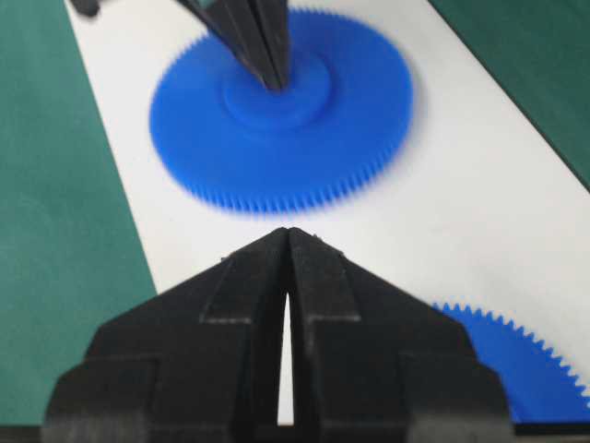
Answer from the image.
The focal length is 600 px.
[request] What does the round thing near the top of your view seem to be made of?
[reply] It seems to be made of plastic.
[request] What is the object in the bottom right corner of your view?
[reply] It is part of a blue disc with small teeth along its edge, like a gear.
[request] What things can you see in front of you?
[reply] Two blue toothed discs, a white board, a green surface, black grippers
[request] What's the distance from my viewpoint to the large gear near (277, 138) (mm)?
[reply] Around 329 millimetres.
